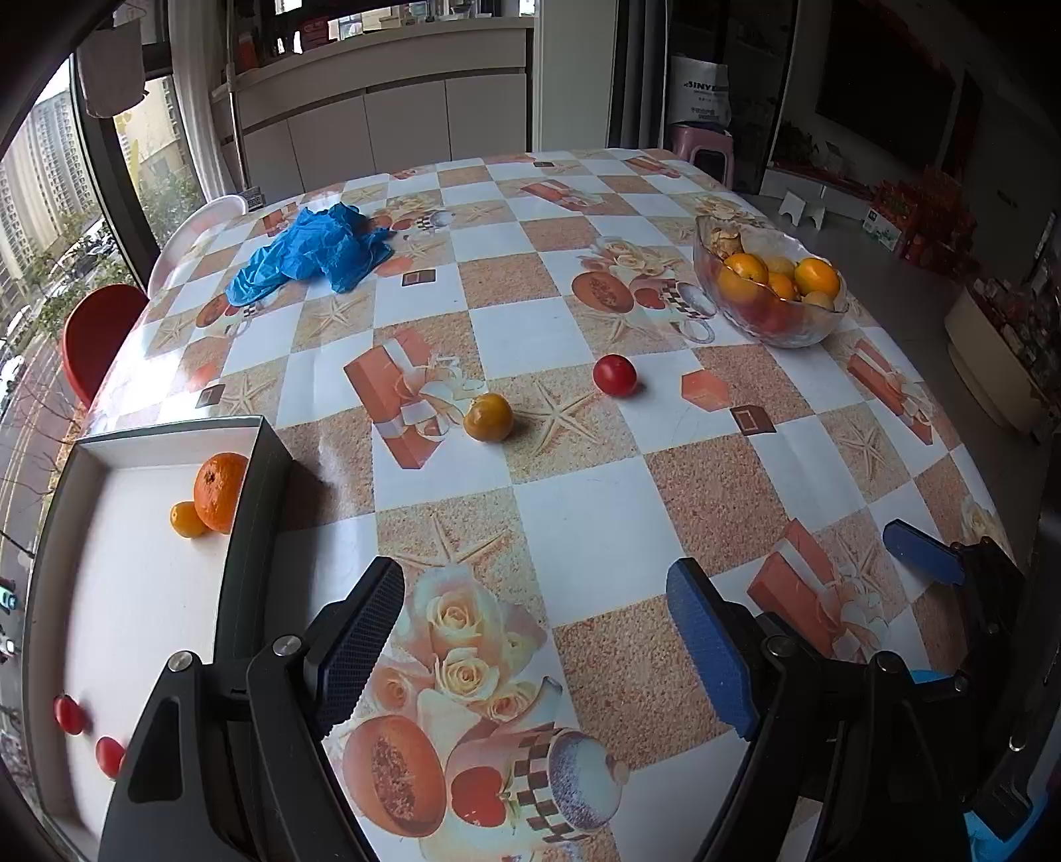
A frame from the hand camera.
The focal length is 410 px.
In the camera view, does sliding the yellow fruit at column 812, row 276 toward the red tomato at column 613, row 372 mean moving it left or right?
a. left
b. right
a
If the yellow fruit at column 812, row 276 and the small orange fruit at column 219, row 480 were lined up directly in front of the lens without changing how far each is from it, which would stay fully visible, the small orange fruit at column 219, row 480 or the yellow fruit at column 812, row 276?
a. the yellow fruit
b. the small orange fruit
b
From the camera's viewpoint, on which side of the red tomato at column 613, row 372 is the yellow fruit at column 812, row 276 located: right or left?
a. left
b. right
b
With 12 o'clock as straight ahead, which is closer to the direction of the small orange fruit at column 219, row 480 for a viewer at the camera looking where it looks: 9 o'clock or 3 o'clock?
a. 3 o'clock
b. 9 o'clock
b
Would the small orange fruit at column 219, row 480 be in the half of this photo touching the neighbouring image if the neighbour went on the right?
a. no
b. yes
a
